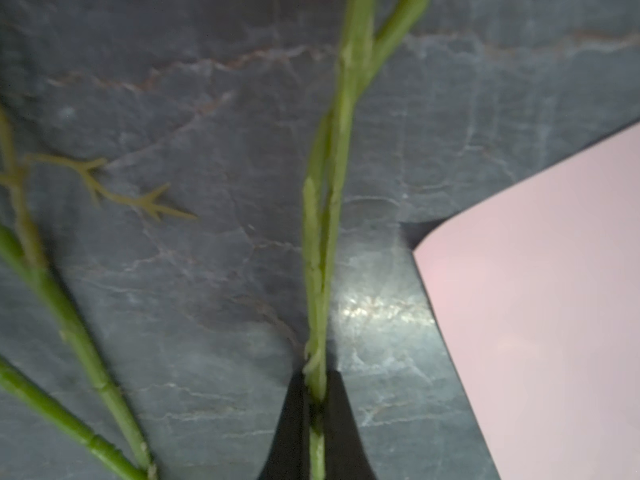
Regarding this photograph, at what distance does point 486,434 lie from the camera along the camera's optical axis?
0.387ft

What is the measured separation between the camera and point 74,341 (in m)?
0.081

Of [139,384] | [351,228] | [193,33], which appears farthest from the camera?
[139,384]

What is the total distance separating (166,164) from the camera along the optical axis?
6.4 centimetres

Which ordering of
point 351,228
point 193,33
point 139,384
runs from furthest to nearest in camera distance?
1. point 139,384
2. point 351,228
3. point 193,33

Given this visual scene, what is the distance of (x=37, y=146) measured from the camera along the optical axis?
0.060 meters

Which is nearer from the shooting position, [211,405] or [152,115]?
[152,115]

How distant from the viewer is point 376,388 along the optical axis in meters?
0.102

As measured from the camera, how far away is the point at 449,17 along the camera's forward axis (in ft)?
0.182

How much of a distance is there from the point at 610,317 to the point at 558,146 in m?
0.064

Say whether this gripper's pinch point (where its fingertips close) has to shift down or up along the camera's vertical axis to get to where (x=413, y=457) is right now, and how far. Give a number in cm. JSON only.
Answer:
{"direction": "down", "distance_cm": 4.1}

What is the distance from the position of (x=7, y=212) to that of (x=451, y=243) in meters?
0.118

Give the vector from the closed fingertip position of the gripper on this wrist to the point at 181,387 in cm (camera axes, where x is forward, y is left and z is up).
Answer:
(0.2, 4.6, 0.0)

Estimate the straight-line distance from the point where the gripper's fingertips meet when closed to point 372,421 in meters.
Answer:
0.035

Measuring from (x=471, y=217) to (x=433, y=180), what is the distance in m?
0.016

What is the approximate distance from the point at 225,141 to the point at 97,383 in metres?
0.087

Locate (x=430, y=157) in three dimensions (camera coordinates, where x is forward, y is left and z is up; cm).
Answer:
(6.7, -2.7, 1.9)

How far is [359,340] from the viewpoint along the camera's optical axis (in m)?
0.091

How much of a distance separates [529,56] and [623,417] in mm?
146

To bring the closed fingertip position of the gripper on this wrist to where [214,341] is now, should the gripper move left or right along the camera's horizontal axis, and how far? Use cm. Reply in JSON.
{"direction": "left", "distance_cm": 3.1}

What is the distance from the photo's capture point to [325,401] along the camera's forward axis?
0.084 metres

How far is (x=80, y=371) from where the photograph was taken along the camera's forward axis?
0.090 m

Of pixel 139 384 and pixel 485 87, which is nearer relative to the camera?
pixel 485 87

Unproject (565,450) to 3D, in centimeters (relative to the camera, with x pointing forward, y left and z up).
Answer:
(12.7, -11.0, -8.9)

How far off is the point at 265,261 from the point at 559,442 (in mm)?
151

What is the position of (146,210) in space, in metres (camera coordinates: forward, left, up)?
(0.068, 0.045, 0.007)
